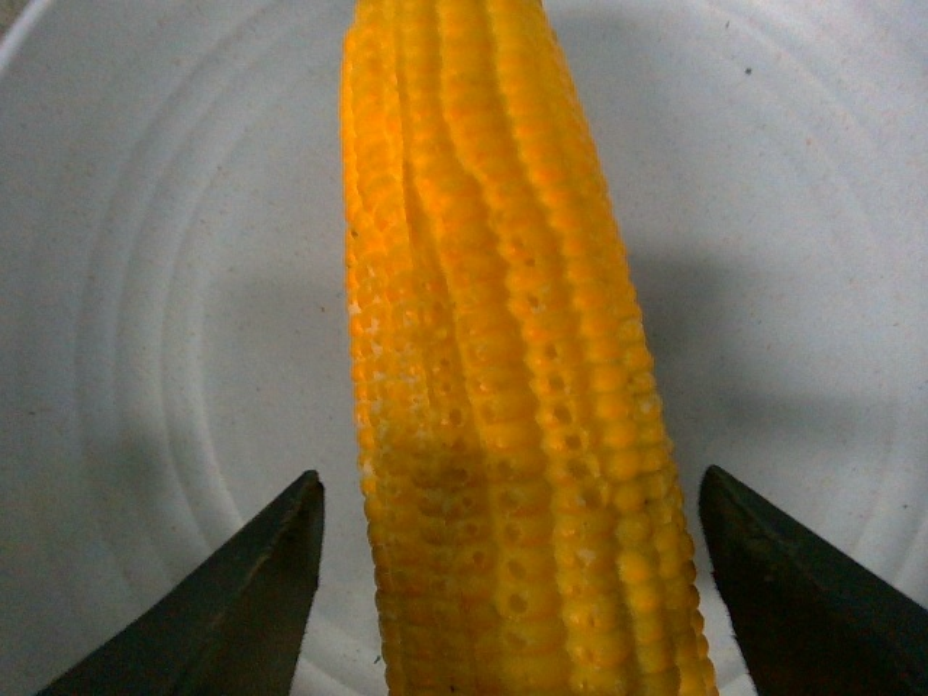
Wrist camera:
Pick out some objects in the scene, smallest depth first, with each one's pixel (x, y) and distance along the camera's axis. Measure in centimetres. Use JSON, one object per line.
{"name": "yellow corn cob", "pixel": [528, 534], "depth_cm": 7.9}
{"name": "white plate", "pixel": [173, 340], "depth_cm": 12.4}

